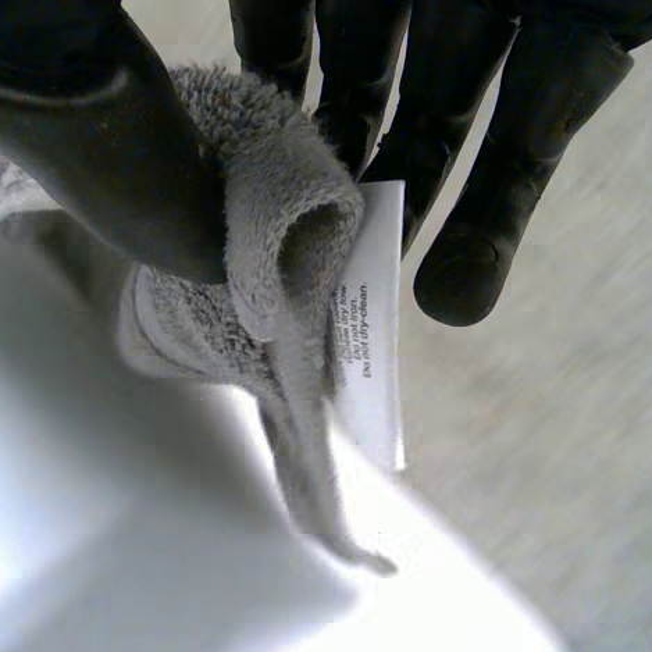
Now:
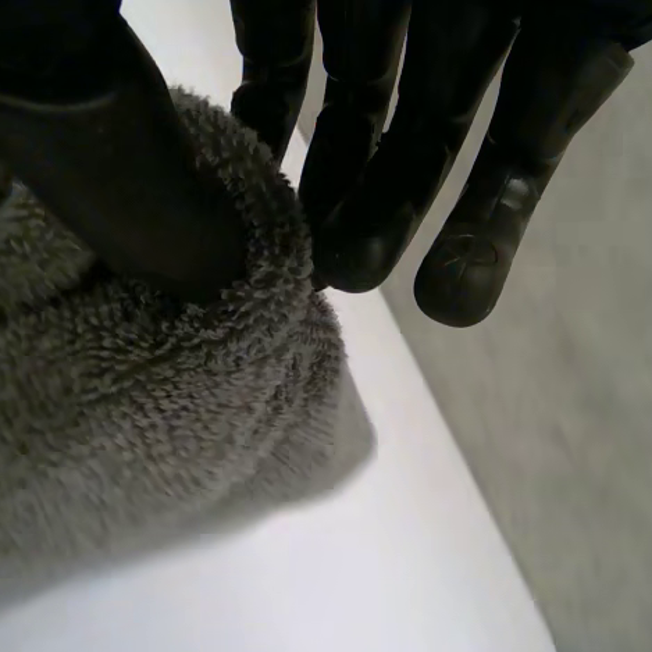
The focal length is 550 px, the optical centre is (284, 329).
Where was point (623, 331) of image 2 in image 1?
[499, 394]
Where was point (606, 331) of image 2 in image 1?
[485, 398]
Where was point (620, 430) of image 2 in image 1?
[530, 489]
